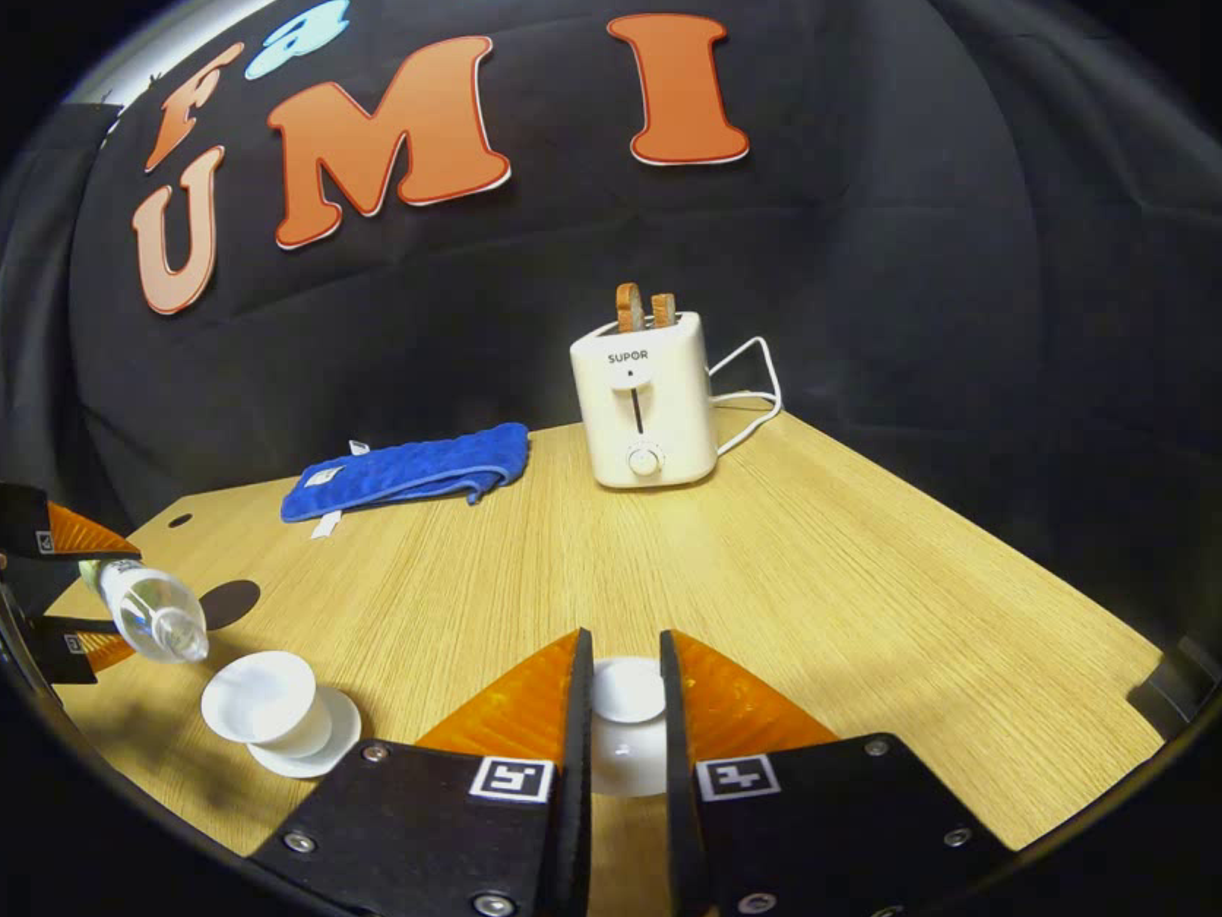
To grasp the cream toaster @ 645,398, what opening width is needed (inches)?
Around 4.7 inches.

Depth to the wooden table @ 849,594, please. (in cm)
Around 24.1 centimeters.

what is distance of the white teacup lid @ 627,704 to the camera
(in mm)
Around 112 millimeters.

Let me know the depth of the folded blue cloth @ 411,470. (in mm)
Around 539 millimeters.

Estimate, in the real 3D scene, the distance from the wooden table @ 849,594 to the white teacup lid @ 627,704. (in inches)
Around 7.4 inches.

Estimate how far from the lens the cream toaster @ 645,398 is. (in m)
Around 0.413 meters.

